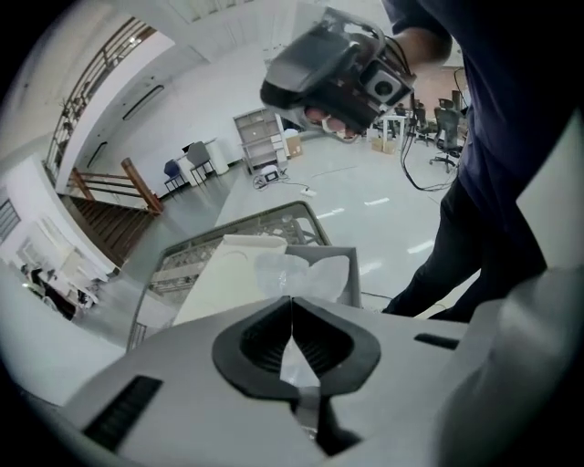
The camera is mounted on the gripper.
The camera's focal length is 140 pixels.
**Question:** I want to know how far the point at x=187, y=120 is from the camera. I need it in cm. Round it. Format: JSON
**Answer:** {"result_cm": 199}

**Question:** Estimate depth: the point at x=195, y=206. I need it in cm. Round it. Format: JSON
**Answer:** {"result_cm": 178}

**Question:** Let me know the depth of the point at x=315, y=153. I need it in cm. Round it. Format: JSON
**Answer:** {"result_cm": 286}

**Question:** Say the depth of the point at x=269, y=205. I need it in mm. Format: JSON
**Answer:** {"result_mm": 1865}

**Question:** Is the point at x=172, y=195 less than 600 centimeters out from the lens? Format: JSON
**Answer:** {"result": true}

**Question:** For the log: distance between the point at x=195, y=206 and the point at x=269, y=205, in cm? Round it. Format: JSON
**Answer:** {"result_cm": 112}

